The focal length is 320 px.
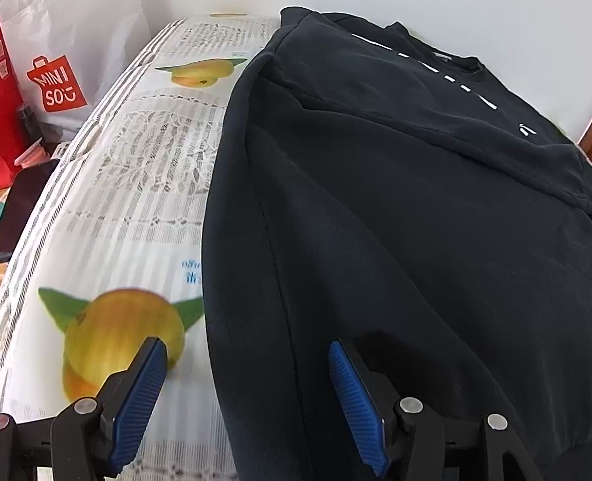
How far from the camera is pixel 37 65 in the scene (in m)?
0.262

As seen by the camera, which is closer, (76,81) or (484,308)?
(484,308)

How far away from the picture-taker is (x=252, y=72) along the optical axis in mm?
194

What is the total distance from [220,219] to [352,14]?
0.453 m

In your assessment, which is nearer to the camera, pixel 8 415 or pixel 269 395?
pixel 8 415

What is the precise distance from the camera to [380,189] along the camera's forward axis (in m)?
0.168

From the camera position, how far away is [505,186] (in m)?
0.199

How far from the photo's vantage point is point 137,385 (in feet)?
0.247

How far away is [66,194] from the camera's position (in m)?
0.147

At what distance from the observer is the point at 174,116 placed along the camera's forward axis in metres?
0.201

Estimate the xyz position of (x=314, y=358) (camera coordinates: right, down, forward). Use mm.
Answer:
(8, 44, 113)

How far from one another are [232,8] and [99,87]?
0.752 feet

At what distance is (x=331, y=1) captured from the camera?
0.378 m

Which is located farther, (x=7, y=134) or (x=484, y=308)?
(x=7, y=134)

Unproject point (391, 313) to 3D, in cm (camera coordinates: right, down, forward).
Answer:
(4.0, 2.9, 12.2)

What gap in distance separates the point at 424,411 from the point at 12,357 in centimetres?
16.1

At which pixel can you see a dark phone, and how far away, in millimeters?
(22, 214), 237 millimeters

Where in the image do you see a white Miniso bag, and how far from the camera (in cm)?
[73,29], 25.4 cm

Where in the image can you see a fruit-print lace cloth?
[150,193]

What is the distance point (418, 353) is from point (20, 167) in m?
0.527
